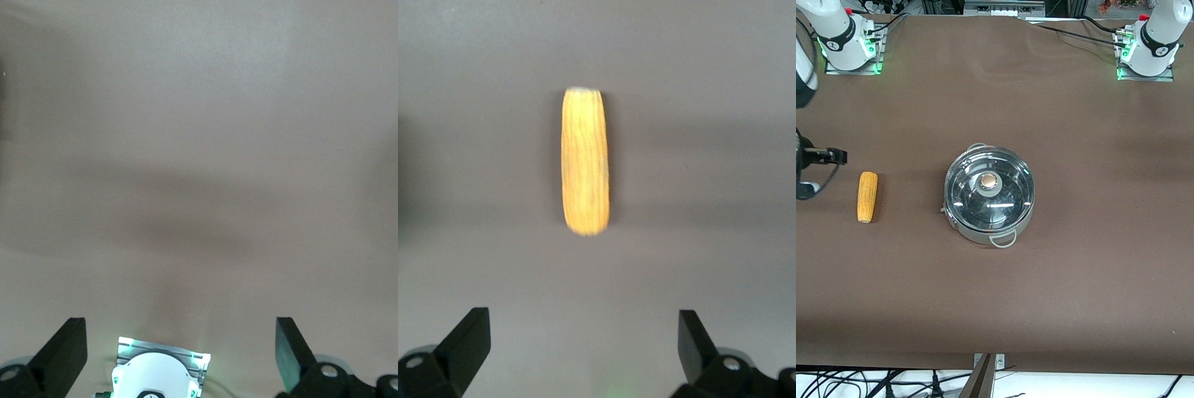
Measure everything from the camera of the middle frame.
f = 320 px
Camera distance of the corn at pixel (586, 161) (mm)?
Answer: 322 millimetres
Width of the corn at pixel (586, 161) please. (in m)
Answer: 0.049 metres
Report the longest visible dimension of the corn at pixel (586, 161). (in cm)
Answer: 15.6 centimetres
